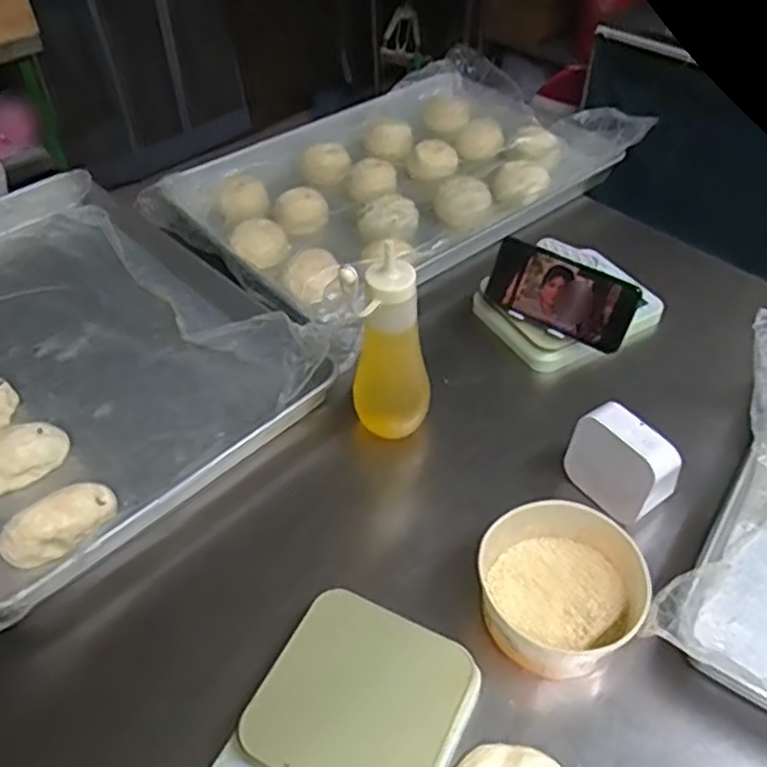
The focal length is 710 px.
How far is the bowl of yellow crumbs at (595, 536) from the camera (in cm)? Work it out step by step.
Opposite edges: (563, 499), (563, 680)
Real size across the line of sight ≈ 14.9 cm
Size in the image = 680 - 499 = 181 px
Distance from the camera = focal length * real size / size in the image = 710 * 14.9 / 181 = 58.4 cm
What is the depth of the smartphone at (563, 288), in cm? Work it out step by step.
Opposite edges: (493, 267), (631, 322)
Real size across the line of sight ≈ 16.4 cm
Size in the image = sqrt((631 - 493)^2 + (322 - 267)^2) = 149 px
Distance from the camera = focal length * real size / size in the image = 710 * 16.4 / 149 = 78.1 cm
